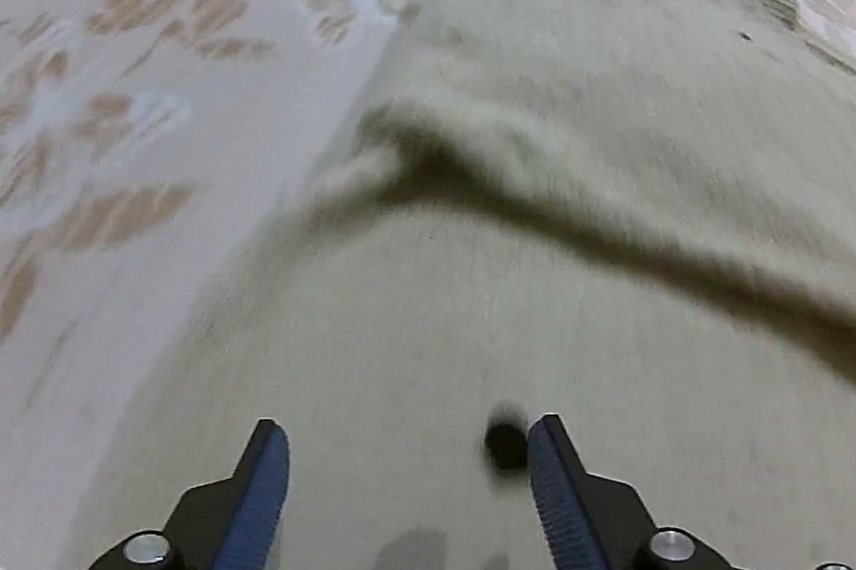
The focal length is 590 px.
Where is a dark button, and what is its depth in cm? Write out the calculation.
Position in the image: (505, 444)
Opposite edges: (506, 415), (506, 478)
Size in the image = 478 − 415 = 63 px
Physical size ≈ 1.7 cm
Depth = focal length × physical size ÷ size in the image = 590 × 1.7 ÷ 63 = 15.9 cm
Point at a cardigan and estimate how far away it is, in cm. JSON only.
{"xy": [646, 183], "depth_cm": 19.4}
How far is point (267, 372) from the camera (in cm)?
16.6
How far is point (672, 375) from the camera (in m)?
0.169
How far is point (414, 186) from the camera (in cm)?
19.2
